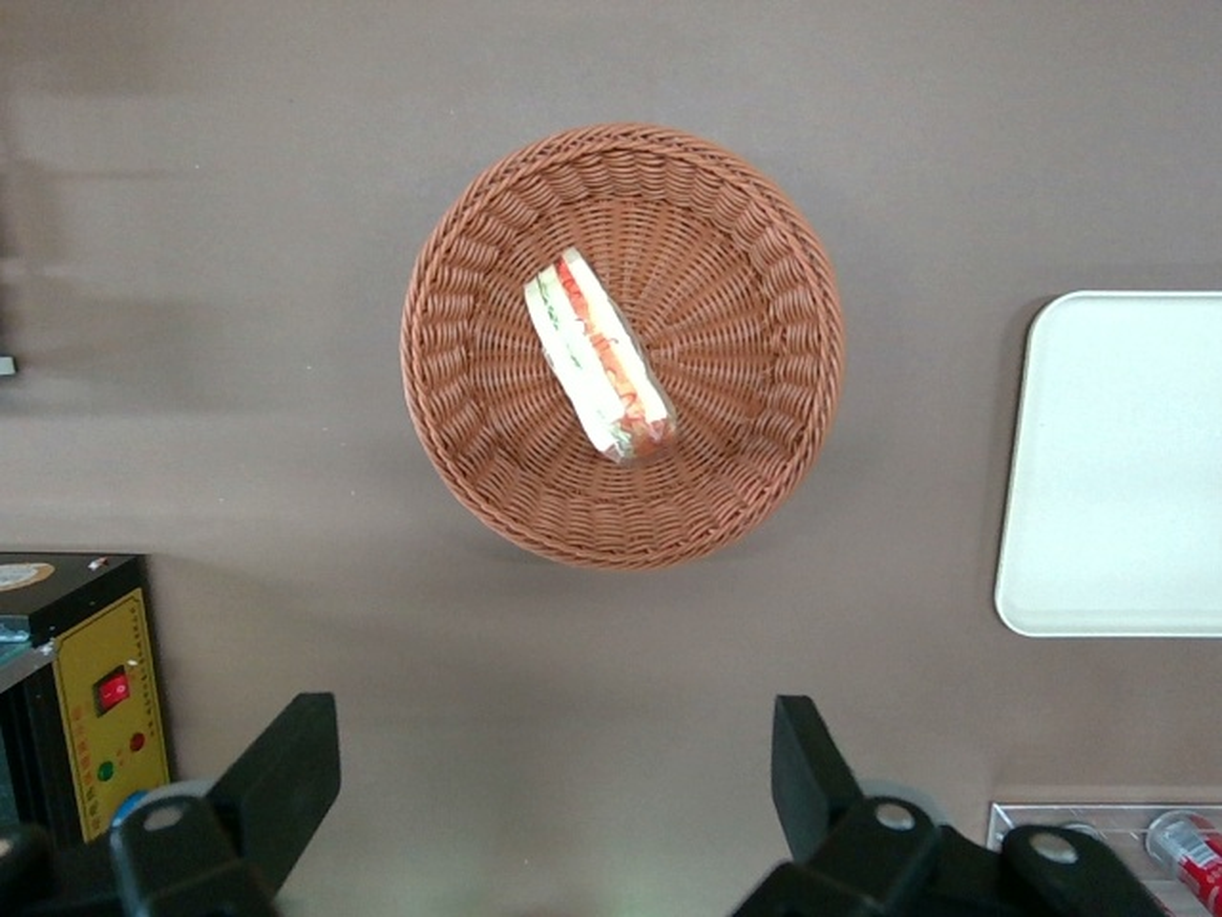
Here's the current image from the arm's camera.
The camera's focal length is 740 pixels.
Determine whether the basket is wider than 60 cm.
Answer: no
